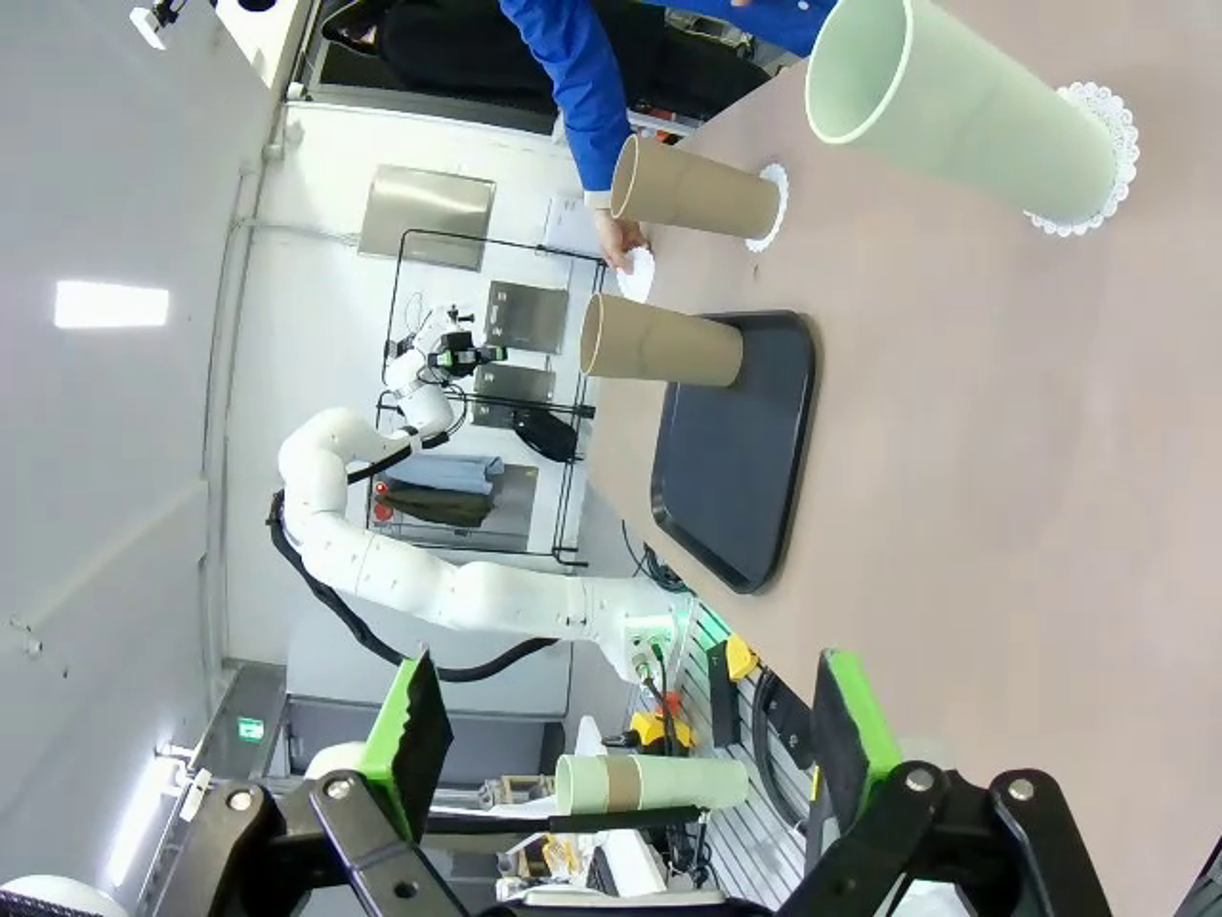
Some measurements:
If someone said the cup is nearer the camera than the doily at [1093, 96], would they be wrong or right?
Wrong.
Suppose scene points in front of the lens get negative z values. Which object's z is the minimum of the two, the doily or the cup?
The cup.
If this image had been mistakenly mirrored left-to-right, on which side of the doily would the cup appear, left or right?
Right.
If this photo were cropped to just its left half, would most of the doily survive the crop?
No.
